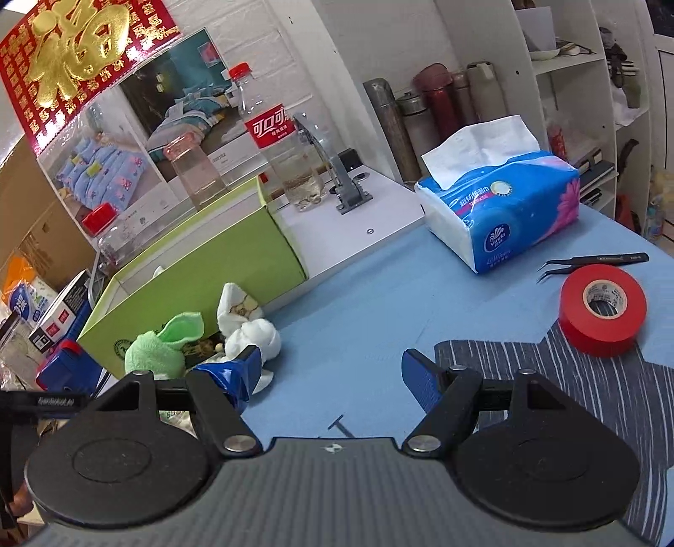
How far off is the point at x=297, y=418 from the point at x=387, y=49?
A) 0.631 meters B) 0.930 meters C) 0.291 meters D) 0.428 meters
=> A
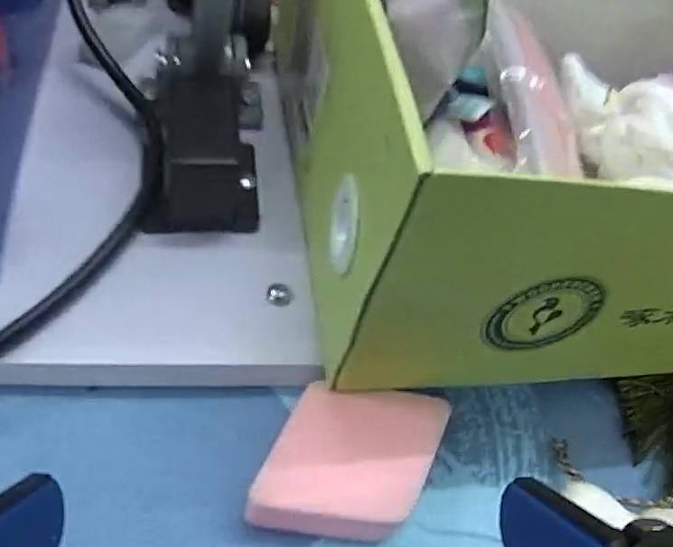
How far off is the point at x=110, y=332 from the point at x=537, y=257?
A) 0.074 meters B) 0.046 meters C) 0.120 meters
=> C
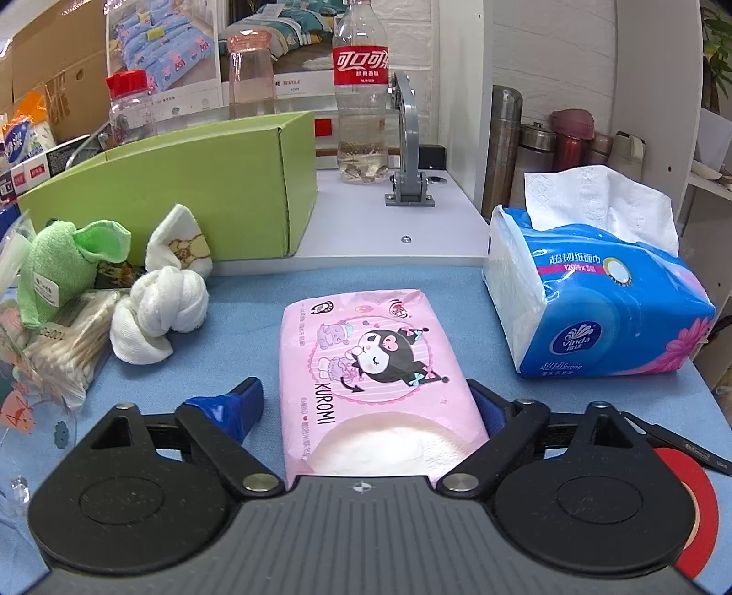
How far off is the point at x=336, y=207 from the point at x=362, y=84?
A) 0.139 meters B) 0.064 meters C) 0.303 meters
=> A
